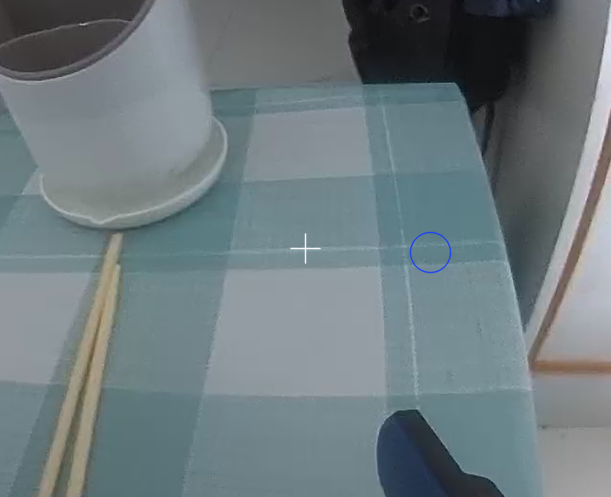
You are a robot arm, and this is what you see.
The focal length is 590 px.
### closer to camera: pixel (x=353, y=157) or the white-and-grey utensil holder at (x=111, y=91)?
white-and-grey utensil holder at (x=111, y=91)

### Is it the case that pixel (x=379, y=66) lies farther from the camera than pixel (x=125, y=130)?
Yes.

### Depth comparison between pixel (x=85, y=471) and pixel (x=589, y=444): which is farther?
pixel (x=589, y=444)

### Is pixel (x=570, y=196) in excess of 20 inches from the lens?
No.

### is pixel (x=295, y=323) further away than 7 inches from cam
Yes.

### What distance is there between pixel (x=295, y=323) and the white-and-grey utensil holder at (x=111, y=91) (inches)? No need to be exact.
5

